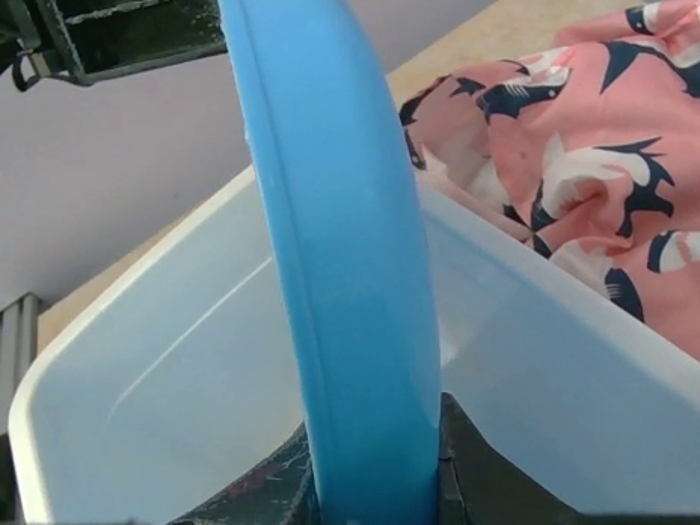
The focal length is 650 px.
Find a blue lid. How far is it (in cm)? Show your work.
Location: (325, 133)
Edges: (282, 287), (427, 257)
Span in pixels = sqrt((427 - 282)^2 + (287 - 257)^2) = 148 px
Physical span: about 1.9 cm
Distance from the camera = focal length * physical span / span in pixels = 650 * 1.9 / 148 = 8.3 cm
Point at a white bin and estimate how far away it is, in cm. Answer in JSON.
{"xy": [156, 405], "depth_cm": 38.8}
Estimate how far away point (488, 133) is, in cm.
42.8
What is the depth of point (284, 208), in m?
0.076
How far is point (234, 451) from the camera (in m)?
0.430
